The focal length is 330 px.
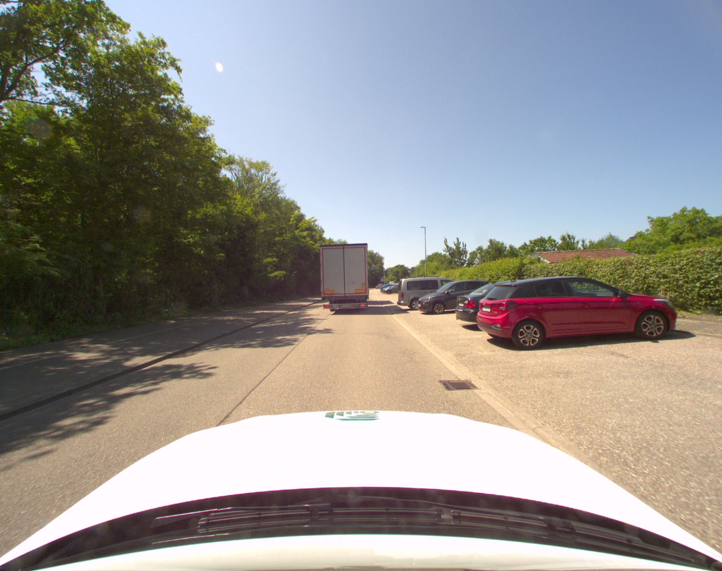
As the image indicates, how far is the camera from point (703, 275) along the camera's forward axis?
914cm

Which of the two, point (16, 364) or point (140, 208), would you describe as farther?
point (140, 208)

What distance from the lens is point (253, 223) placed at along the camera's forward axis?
2566cm

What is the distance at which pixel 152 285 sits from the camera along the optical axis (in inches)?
650

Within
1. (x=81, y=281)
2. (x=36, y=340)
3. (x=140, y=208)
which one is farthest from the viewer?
(x=140, y=208)

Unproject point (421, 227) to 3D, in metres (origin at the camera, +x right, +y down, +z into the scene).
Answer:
(7.64, -7.27, 42.84)

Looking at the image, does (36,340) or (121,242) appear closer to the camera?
(36,340)

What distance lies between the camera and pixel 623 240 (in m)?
27.5

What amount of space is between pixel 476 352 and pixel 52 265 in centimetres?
1355

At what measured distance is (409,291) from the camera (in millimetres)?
19033

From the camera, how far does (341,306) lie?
17.7 m

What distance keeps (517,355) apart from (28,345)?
1210cm

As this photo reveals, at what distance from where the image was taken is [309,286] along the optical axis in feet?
203

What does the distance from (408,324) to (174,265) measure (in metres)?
14.9

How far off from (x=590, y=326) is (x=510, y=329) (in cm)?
168

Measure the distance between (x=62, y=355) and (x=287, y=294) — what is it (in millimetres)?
35545

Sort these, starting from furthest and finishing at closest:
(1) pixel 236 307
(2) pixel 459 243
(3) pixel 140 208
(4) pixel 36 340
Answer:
(2) pixel 459 243, (1) pixel 236 307, (3) pixel 140 208, (4) pixel 36 340

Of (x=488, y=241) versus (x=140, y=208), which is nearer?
(x=140, y=208)

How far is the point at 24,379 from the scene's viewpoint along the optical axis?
5703 millimetres

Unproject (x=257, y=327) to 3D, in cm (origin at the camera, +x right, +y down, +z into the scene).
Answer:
(-430, 171, 1359)

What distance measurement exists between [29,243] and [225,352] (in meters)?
7.70

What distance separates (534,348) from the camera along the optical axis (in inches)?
283

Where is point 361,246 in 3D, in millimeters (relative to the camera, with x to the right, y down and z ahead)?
(-31, -2000, 17482)
